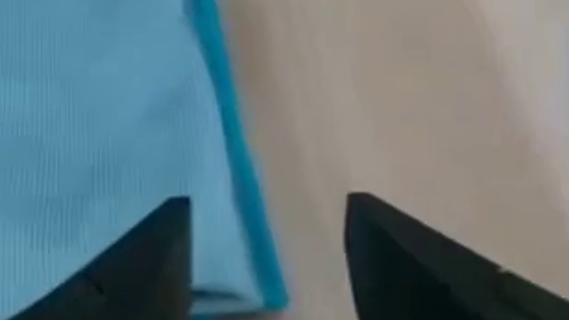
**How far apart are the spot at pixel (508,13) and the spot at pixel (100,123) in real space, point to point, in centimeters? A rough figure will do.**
about 14 cm

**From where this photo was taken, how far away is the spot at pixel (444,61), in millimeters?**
about 204 mm

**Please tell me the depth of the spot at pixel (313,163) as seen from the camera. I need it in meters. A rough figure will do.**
about 0.18 m

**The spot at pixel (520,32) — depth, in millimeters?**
about 212 mm

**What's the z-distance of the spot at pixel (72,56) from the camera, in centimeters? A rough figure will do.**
about 19 cm

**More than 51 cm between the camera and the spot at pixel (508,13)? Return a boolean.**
false

